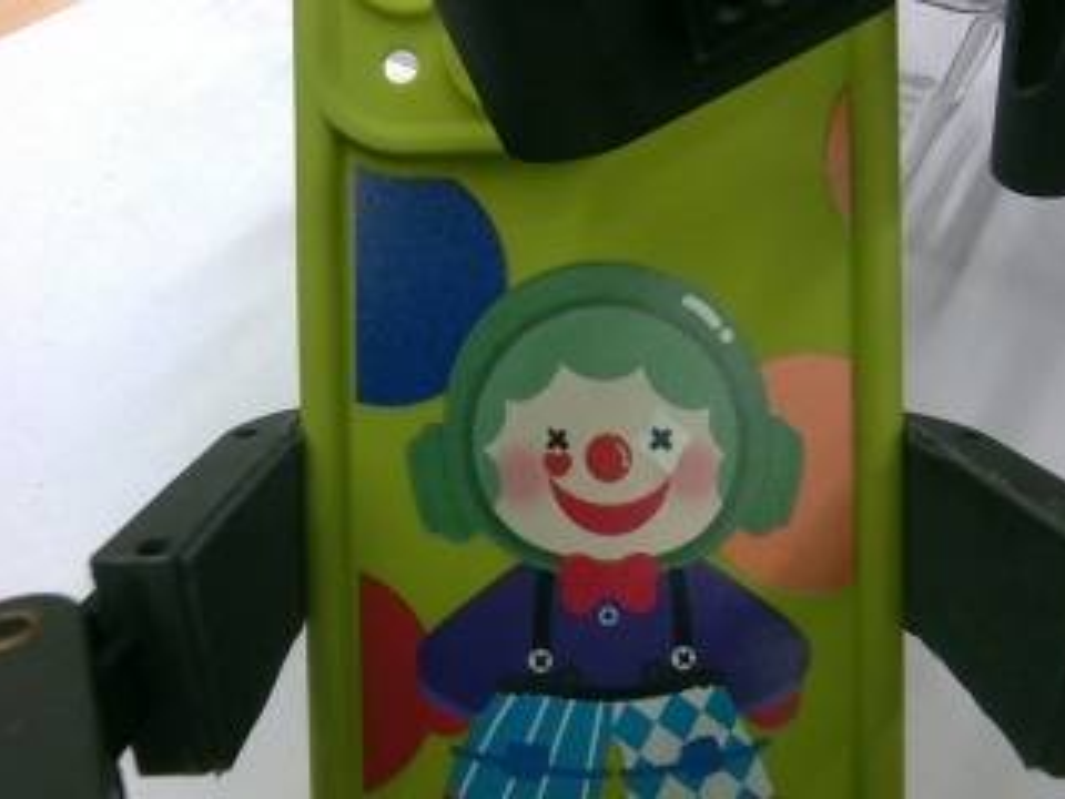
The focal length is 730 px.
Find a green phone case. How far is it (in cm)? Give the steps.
Location: (600, 324)
Edge pixels: (304, 399), (900, 399)
Span in the image = 900 - 304 = 596 px
Physical span ≈ 6.9 cm
Depth = focal length × physical span / span in the image = 730 × 6.9 / 596 = 8.5 cm
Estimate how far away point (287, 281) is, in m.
0.23
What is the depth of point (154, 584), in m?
0.06
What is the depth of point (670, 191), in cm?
9.2
